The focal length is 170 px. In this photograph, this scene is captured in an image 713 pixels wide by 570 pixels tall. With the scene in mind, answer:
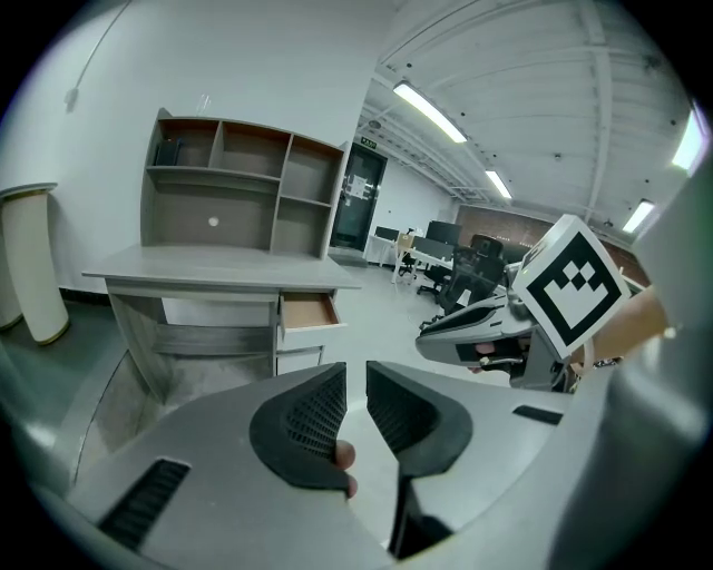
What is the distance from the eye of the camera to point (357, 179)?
3.372 m

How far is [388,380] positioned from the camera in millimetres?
87

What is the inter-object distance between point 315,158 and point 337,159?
107 mm

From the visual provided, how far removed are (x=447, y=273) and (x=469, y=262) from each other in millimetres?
1400

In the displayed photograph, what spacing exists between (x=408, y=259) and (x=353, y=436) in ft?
11.450

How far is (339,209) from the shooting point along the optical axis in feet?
11.510

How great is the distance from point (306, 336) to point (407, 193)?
4440 mm

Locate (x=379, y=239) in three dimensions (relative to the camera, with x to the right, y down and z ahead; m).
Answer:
(0.527, -0.932, 3.561)

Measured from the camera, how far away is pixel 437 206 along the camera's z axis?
442.5 centimetres

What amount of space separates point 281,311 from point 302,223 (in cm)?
51.9

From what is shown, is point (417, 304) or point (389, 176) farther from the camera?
point (389, 176)

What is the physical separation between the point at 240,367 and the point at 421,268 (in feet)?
12.878

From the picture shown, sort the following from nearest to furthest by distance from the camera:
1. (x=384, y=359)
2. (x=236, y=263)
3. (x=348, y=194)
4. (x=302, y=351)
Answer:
(x=236, y=263)
(x=302, y=351)
(x=384, y=359)
(x=348, y=194)

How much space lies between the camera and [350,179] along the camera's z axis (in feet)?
10.885

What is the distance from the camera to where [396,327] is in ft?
5.680

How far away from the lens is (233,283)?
0.405 metres

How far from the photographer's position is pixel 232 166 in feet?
1.860

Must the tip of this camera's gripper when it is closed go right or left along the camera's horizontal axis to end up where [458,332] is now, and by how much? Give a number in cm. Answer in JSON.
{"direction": "right", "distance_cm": 9.2}

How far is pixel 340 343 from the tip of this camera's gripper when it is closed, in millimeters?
1289

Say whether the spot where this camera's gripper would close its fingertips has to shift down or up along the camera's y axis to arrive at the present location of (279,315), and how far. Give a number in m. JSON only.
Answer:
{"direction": "down", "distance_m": 0.060}

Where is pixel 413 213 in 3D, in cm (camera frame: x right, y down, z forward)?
(157.7, -187.1, 419.0)

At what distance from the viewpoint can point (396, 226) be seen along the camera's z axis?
13.515 ft

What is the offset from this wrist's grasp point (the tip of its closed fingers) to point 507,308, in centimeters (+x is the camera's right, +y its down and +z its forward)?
(13.5, -2.9, 1.5)

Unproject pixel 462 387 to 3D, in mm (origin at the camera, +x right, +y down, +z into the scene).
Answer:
(51, 50, 64)

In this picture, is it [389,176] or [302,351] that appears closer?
[302,351]

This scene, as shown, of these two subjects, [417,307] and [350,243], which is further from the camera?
[350,243]

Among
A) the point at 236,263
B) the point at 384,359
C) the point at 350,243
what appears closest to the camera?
the point at 236,263
